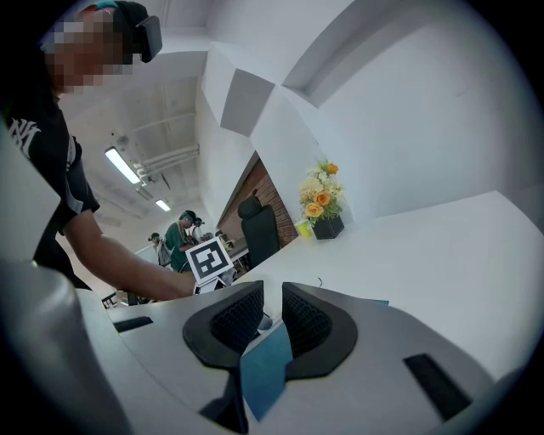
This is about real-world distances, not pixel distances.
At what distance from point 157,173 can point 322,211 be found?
3.480 meters

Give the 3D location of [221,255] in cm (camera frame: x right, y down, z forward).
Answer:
(-8.8, 6.1, 20.5)

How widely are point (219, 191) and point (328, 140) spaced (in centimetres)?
203.4

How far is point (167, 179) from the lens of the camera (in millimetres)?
2812

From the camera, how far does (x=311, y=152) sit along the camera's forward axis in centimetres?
51.1

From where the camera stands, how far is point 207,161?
198.0 centimetres

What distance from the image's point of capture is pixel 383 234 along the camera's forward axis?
0.980 ft

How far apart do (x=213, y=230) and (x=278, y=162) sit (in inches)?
171.01

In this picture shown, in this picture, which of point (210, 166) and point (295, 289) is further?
point (210, 166)

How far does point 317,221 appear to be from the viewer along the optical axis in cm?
47.6

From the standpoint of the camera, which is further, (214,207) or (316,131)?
(214,207)

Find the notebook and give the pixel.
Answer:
(265, 370)

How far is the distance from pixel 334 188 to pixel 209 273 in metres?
0.346

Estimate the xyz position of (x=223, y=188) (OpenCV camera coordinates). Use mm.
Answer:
(-762, -482, 1883)

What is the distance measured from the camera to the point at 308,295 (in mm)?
82

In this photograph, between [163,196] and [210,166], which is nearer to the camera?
[210,166]

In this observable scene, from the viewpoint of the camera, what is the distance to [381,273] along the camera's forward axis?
0.638 feet

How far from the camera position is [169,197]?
3520 millimetres
